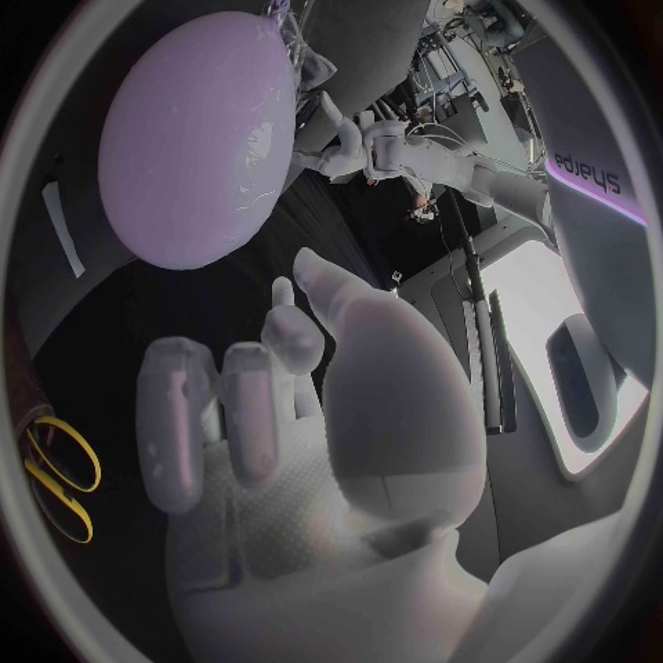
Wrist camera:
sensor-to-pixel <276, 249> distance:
101 cm
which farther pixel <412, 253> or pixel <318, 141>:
pixel <412, 253>
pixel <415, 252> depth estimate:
254 cm
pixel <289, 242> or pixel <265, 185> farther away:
pixel <289, 242>
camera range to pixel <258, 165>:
10 cm
